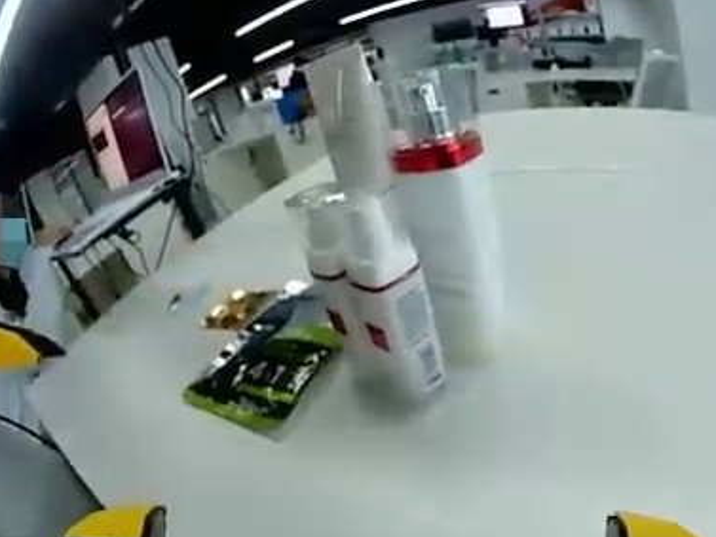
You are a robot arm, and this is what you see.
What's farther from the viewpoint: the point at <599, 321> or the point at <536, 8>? The point at <536, 8>, it's more distant.
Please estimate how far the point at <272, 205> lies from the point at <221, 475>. It comes to 61.2 centimetres.
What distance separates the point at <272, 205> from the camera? Maybe 76.4 centimetres.
